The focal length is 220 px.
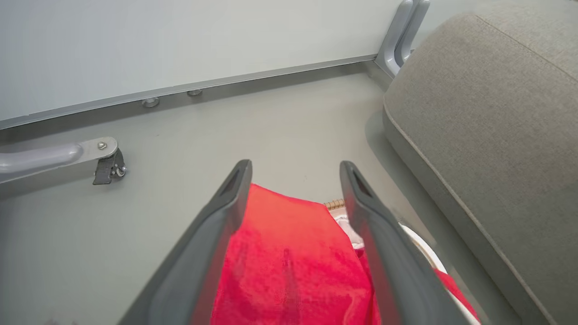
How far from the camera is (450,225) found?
0.460 meters

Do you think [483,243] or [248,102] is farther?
[248,102]

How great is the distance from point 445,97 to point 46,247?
0.709 metres

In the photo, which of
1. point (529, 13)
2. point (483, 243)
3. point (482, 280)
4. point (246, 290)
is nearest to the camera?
point (246, 290)

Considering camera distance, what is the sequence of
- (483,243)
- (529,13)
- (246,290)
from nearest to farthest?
(246,290) → (529,13) → (483,243)

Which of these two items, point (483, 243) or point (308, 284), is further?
point (483, 243)

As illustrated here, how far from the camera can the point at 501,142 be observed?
29.1 cm

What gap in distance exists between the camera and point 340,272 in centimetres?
23.8

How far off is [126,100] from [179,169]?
189 mm

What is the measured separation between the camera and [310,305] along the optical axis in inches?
8.70

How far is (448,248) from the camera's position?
0.435 meters

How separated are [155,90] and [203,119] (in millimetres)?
118

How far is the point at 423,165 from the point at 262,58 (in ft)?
1.375

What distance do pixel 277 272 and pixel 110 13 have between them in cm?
45.5

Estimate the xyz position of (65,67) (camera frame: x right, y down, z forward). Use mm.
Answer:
(-391, -154, 362)

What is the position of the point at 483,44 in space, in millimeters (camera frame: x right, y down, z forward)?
(273, -157, 297)

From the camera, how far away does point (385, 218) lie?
0.245 ft

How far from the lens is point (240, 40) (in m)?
0.464

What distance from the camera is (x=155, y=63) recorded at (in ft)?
1.396

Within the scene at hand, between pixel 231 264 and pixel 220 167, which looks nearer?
pixel 231 264

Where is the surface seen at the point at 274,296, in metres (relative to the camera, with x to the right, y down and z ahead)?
(-0.015, 0.142, 0.219)

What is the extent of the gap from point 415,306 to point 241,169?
7.6cm

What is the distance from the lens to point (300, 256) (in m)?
0.243
